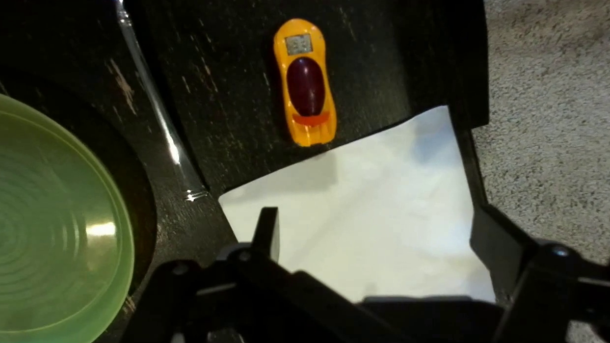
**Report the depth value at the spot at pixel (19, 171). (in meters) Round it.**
0.22

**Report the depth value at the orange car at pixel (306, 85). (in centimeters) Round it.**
21

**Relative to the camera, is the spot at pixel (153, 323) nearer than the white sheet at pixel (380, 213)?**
yes

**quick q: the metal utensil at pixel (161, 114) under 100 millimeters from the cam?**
no

